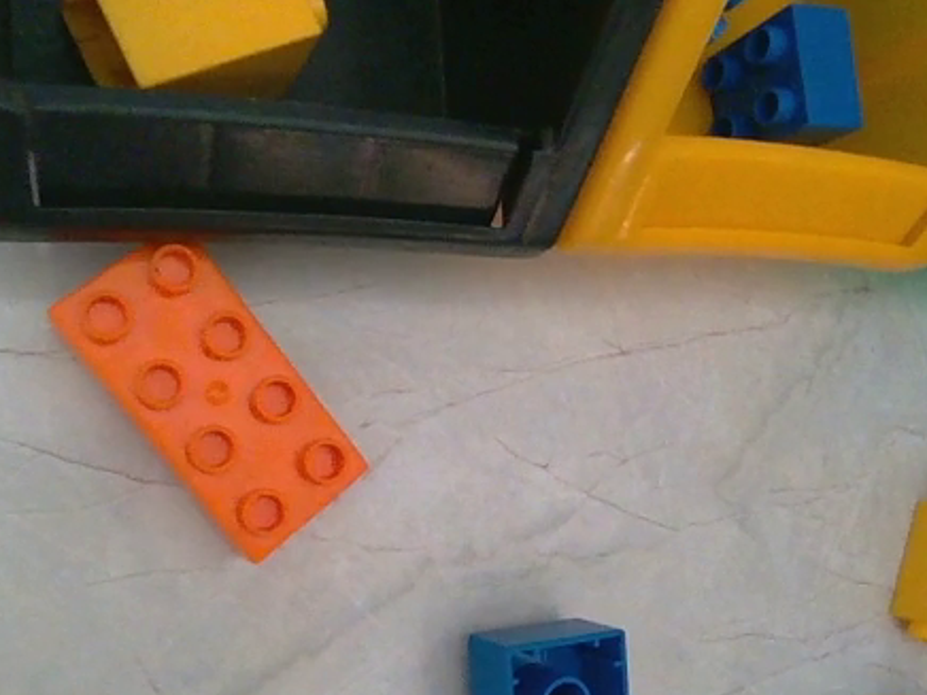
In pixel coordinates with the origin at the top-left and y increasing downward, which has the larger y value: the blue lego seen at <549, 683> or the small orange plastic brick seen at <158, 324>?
the blue lego

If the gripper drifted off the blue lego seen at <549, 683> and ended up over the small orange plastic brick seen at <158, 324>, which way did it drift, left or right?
left

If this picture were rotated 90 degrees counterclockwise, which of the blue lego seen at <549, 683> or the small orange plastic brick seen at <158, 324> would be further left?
the small orange plastic brick

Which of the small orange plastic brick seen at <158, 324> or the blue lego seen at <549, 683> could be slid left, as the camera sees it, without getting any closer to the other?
the small orange plastic brick

